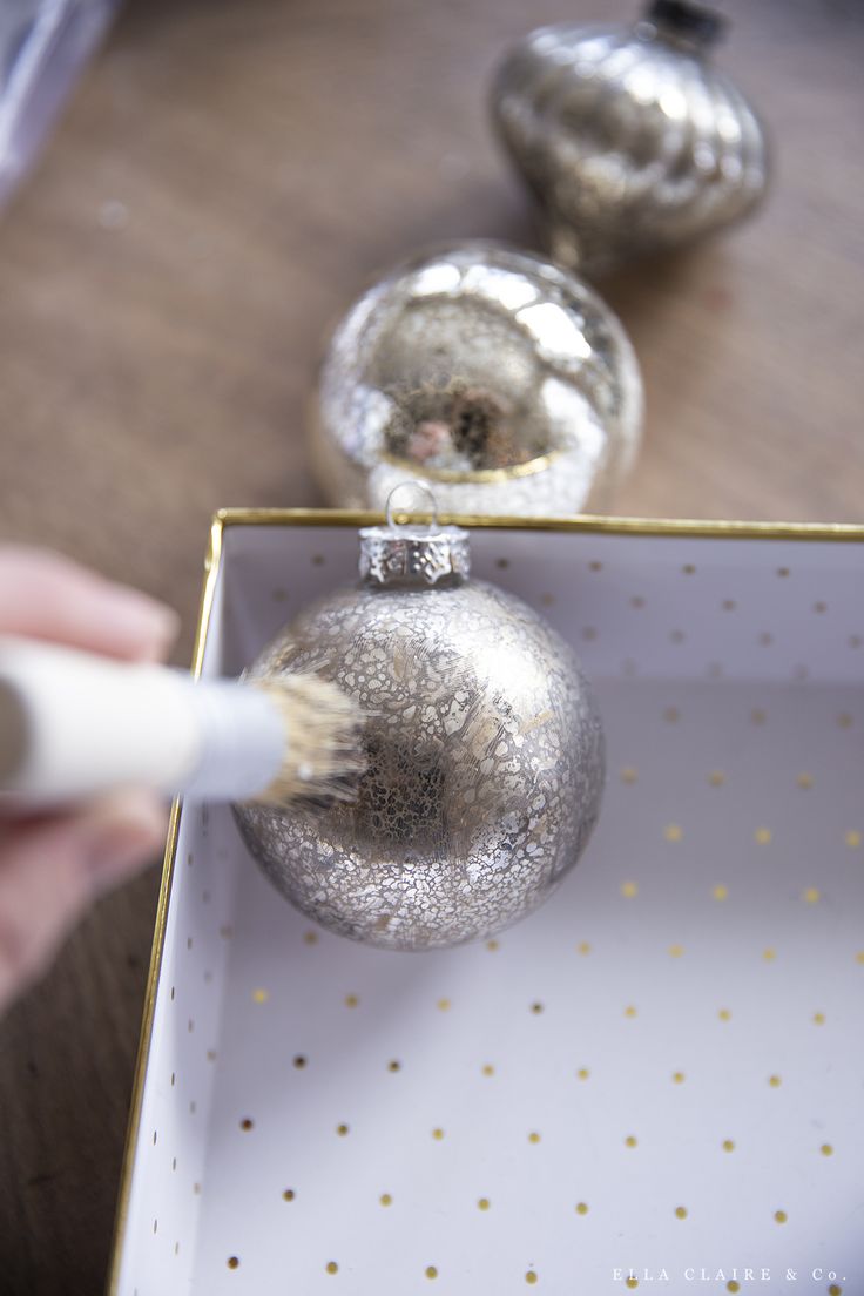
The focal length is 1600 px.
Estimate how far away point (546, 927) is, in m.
0.327
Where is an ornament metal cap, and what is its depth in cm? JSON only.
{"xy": [413, 547], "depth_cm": 29.5}
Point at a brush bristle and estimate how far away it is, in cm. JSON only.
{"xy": [315, 738], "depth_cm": 26.2}
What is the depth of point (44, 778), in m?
0.214
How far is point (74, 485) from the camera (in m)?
0.398
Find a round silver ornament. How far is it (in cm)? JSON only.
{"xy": [437, 755], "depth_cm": 27.6}
